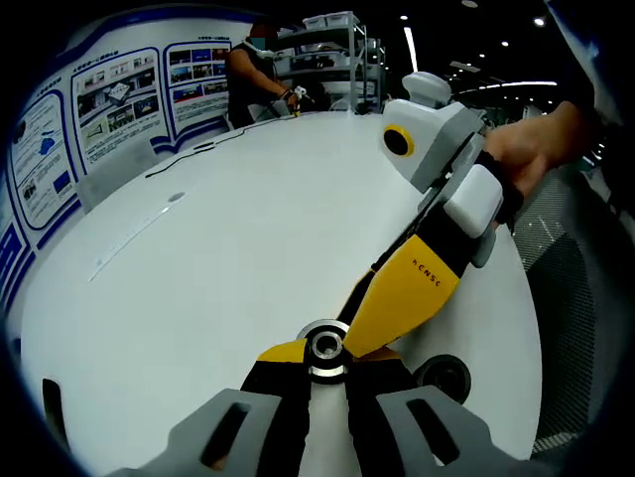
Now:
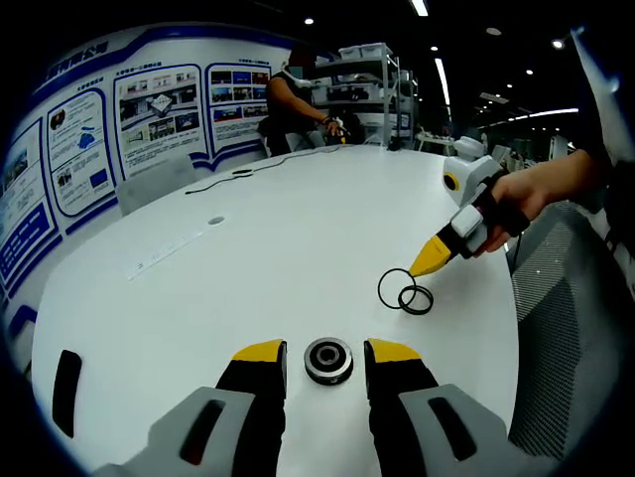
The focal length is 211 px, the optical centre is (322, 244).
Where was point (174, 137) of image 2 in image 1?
[133, 124]
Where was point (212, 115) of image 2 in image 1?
[172, 96]
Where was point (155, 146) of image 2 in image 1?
[115, 137]
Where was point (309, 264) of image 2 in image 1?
[284, 230]
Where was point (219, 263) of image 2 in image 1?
[180, 243]
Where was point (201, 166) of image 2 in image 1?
[163, 150]
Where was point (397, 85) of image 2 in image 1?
[364, 53]
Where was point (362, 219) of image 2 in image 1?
[339, 177]
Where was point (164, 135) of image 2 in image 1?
[123, 124]
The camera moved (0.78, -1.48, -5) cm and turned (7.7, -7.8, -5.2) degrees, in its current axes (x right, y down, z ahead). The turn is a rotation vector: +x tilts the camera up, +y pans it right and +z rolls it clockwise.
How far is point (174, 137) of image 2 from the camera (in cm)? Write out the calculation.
Same point in image 1: (133, 124)
Lens distortion: too large to triangulate
Depth by eye ≈ 147.4 cm
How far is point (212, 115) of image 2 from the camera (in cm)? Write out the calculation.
Same point in image 1: (172, 96)
Lens distortion: too large to triangulate
Depth by eye ≈ 172.5 cm
